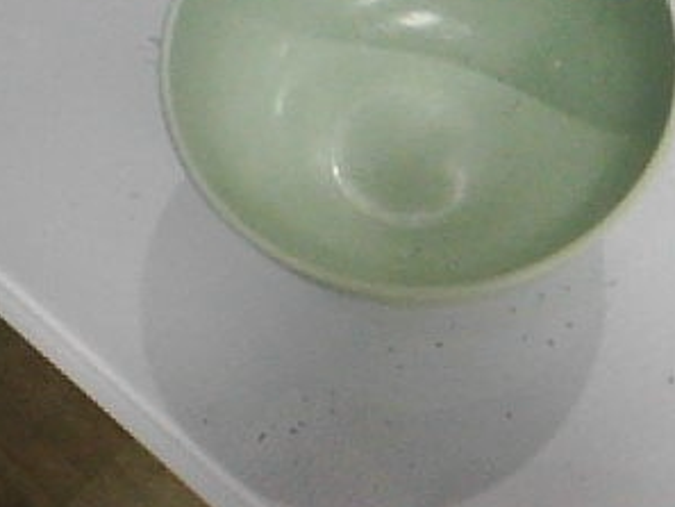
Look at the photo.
Query: Range to the green bowl at x=423, y=62 in cm?
Result: 34.2 centimeters
Query: Looking at this photo, what's the depth of point x=628, y=278 in cm?
Result: 32.9 centimeters
Query: Which one is farther, camera-wise: point x=62, y=485 or point x=380, y=483?
Result: point x=62, y=485
Query: What is the depth value of point x=596, y=433 in cm?
Result: 31.3 centimeters
